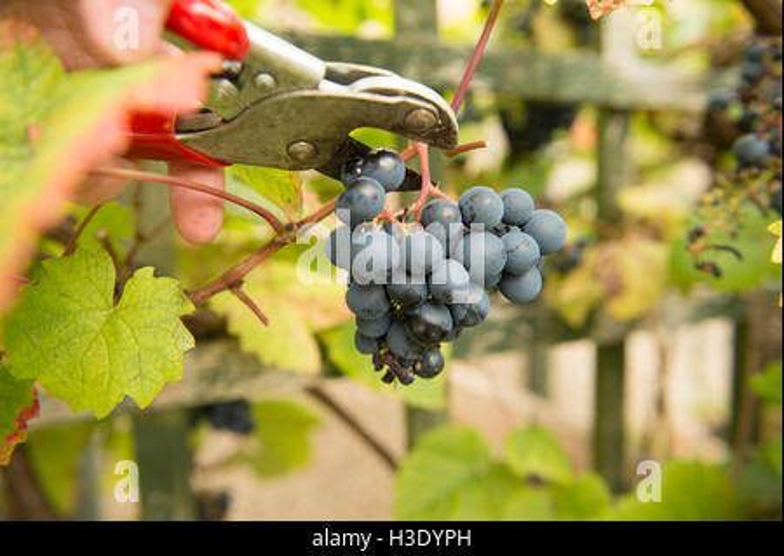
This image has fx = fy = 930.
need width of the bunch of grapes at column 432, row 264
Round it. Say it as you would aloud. seven centimetres
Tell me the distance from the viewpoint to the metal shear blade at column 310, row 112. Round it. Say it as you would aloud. twenty-eight centimetres
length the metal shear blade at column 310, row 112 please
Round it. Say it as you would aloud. eight centimetres
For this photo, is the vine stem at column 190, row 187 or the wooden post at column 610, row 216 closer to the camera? the vine stem
